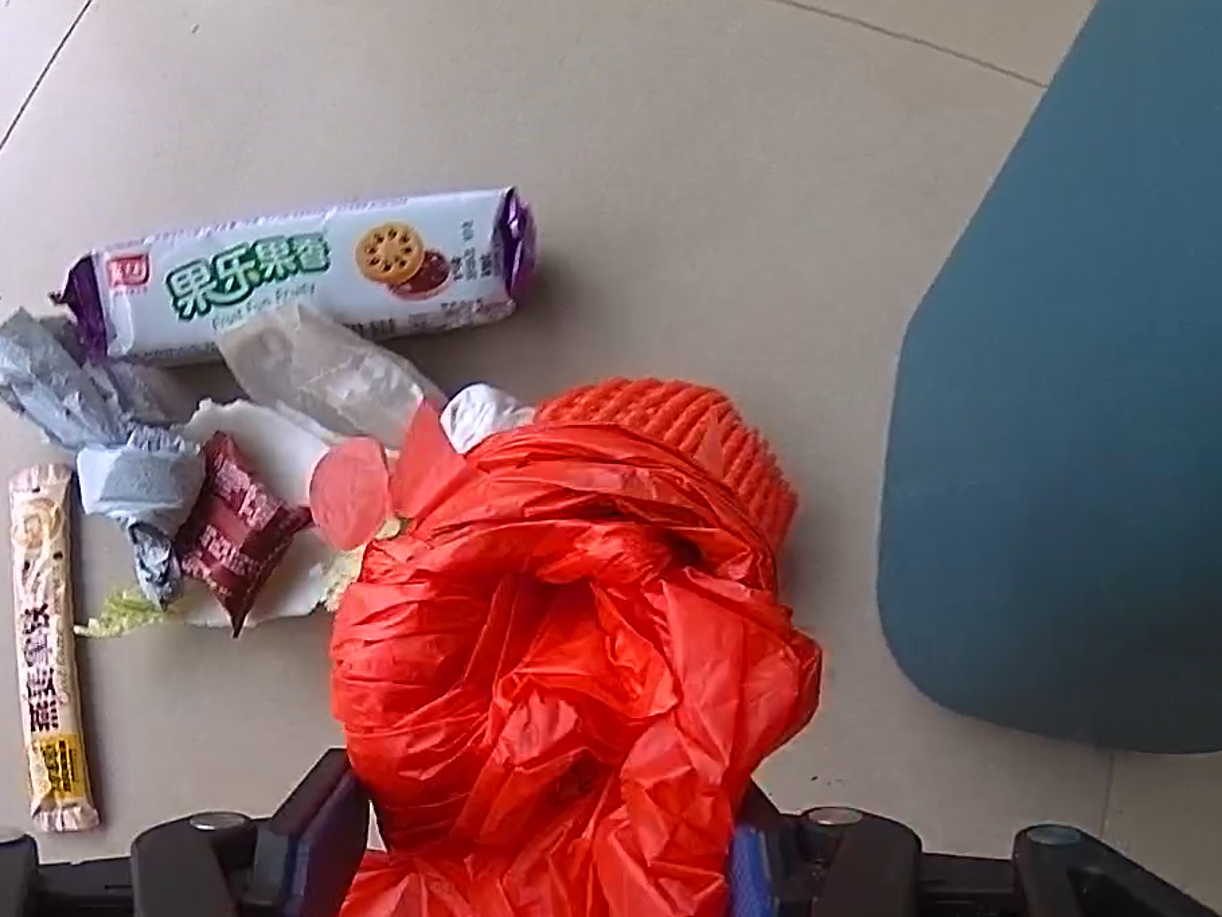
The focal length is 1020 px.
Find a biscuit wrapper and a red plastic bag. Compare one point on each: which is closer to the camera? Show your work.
Biscuit wrapper: pixel (426, 264), depth ≈ 38.2 cm
Red plastic bag: pixel (569, 670), depth ≈ 13.0 cm
Comparison: 13.0 < 38.2
Closer: red plastic bag
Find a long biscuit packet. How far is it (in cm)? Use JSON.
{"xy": [61, 803], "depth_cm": 36.5}
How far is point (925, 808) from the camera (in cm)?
37.9
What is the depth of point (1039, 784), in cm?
38.2
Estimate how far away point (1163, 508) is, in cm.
20.3
